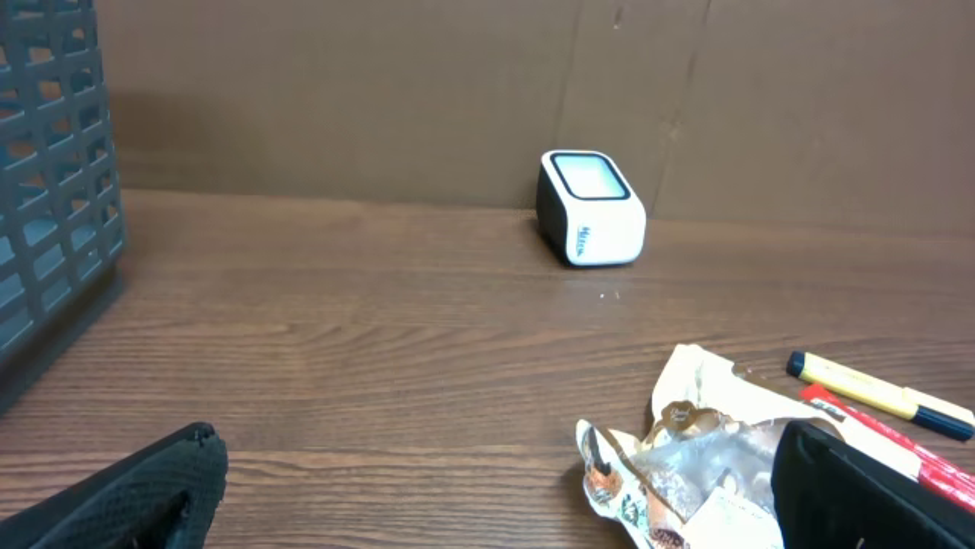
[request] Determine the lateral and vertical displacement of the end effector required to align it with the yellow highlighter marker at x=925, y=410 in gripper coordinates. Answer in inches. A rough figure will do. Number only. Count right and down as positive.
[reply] [12, 7]
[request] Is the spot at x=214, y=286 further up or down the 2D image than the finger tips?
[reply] up
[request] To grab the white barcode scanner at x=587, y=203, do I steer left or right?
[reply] right
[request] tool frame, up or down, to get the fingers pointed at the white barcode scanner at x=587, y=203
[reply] down
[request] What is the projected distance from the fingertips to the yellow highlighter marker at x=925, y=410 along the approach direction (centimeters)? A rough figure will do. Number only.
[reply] 20
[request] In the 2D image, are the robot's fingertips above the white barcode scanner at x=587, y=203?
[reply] no
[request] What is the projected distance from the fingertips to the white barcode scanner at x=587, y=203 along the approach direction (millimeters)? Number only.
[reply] 403
